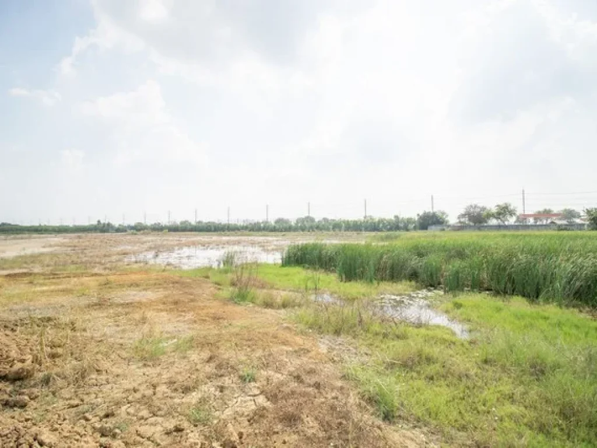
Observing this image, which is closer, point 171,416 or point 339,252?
point 171,416

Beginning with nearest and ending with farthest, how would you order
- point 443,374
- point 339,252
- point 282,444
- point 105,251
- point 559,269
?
point 282,444
point 443,374
point 559,269
point 339,252
point 105,251

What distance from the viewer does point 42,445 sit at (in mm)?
3115

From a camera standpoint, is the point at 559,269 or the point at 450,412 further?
the point at 559,269

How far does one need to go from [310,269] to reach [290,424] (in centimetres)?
1400

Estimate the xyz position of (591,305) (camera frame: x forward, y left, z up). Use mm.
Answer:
(9148, -8661, -2422)

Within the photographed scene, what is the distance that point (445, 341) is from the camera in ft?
20.7

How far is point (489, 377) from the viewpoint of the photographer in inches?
188

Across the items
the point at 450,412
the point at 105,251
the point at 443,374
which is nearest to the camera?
the point at 450,412

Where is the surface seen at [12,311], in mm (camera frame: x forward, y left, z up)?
(8125, 7509, -2304)

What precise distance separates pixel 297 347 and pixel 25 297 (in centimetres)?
939

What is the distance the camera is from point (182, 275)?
15078 mm

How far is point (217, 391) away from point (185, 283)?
9.00m

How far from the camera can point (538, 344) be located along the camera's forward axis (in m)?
5.53

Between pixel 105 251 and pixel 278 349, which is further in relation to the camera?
pixel 105 251

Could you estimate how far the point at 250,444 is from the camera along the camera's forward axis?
3211 millimetres

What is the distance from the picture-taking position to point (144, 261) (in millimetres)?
22375

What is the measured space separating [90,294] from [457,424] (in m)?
11.0

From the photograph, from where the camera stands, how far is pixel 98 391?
423 centimetres

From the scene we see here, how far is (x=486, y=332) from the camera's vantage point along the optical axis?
272 inches

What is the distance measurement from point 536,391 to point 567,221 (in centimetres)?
8023

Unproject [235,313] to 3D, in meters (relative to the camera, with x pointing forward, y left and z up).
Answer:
(8.21, 1.68, -2.37)

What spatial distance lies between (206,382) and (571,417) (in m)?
4.64
